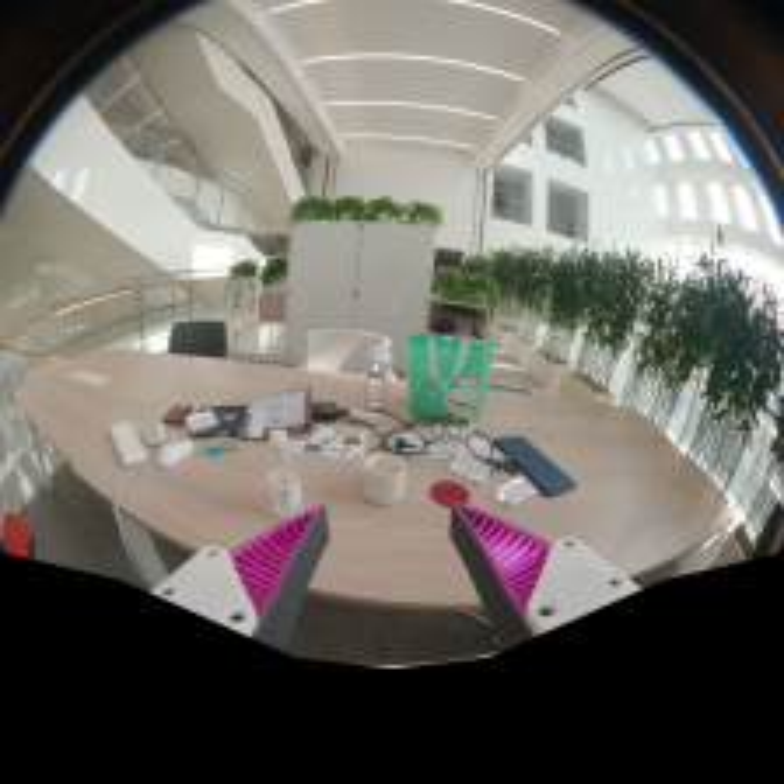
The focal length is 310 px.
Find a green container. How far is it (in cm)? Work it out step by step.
Position in the image: (442, 372)
Opposite edges: (407, 373), (484, 381)
Span in the image = √((484 - 407)² + (381 - 373)²) = 77 px
True span ≈ 24.2 cm
Distance = focal length × true span / span in the image = 310 × 24.2 / 77 = 97.4 cm
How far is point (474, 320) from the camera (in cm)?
322.8
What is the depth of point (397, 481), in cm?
58.2
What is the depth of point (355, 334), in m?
1.342
